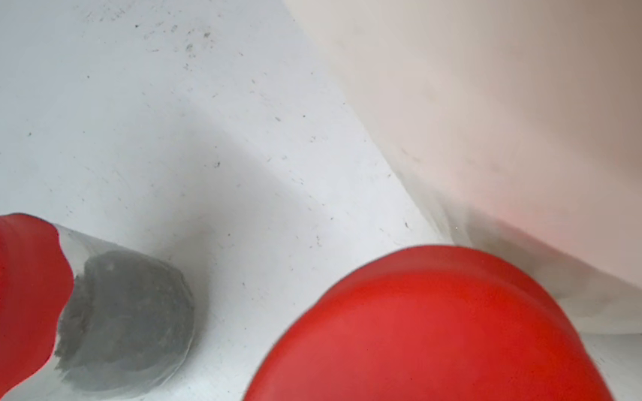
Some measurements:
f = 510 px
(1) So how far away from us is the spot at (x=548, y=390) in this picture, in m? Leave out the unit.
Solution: 0.074
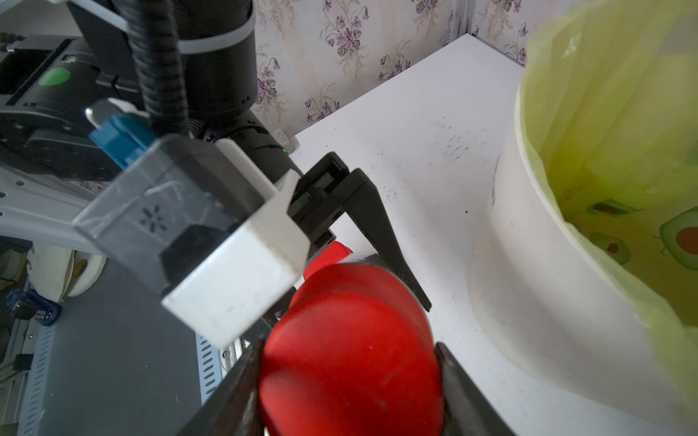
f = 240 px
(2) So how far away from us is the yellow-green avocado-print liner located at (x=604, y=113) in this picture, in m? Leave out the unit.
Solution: 0.225
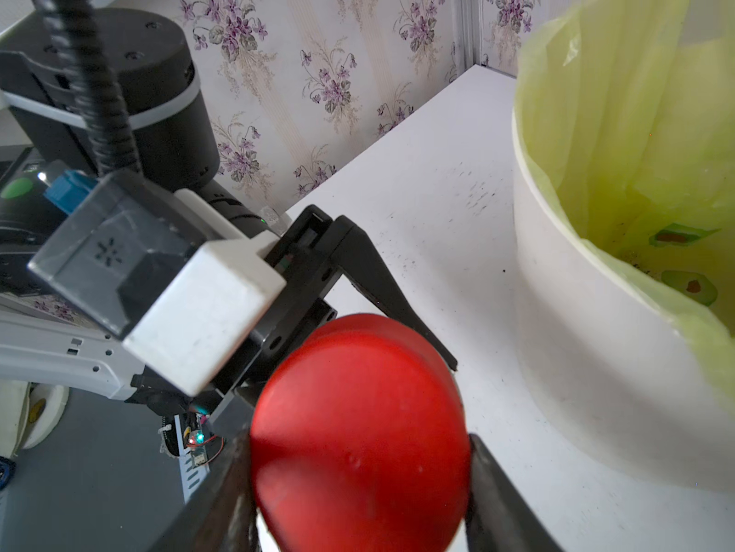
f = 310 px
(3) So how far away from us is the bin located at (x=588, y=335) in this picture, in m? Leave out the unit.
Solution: 0.143
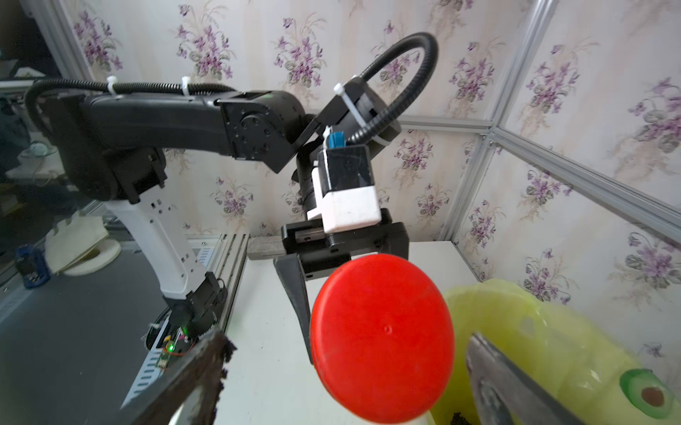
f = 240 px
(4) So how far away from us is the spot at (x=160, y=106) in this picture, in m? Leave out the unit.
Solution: 0.246
